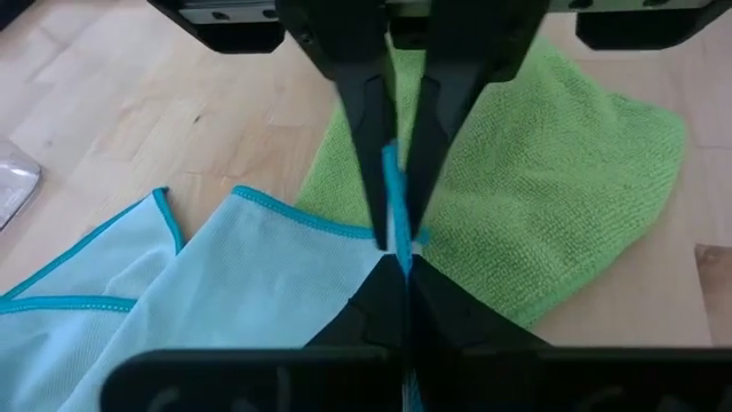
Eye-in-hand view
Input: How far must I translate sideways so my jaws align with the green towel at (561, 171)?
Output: Right 0.077 m.
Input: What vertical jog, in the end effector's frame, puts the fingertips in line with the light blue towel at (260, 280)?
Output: Down 0.034 m.
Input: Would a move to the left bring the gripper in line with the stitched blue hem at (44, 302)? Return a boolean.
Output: True
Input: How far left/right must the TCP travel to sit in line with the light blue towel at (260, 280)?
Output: Left 0.061 m.
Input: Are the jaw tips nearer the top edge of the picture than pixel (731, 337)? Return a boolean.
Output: True.
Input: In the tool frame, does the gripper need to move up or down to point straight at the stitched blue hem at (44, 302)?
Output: Down.
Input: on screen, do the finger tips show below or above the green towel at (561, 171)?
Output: Below.
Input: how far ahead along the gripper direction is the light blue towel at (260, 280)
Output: 0.053 m.
